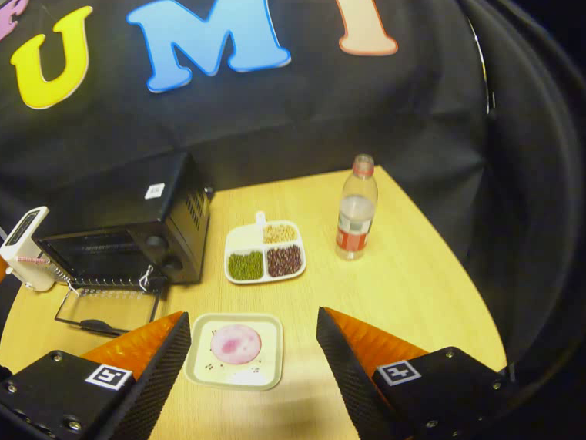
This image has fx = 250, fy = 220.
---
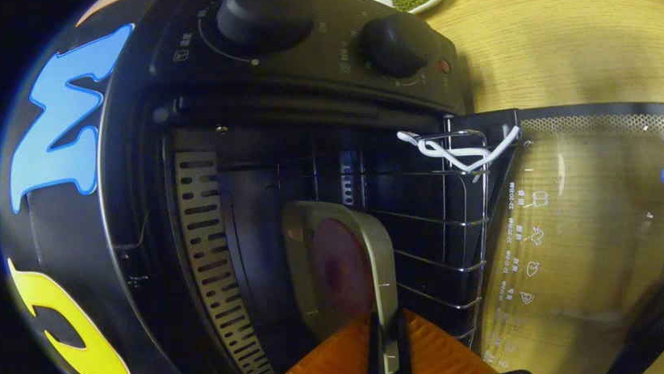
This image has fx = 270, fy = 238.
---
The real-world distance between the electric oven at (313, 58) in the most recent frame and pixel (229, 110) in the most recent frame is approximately 3.8 cm.
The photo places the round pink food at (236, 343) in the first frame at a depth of 32.7 cm.
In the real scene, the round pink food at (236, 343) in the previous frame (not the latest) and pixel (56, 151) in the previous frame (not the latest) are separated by 72.1 cm, point to point.
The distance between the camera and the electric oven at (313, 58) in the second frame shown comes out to 8.9 cm.
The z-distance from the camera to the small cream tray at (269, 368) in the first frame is 30.4 cm.
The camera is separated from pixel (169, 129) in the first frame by 52.0 cm.
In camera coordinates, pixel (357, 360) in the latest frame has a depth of 7.9 cm.
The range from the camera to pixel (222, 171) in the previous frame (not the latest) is 64.4 cm.
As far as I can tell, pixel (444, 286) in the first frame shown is 38.5 cm from the camera.
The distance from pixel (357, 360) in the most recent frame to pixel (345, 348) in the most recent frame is 1.2 cm.
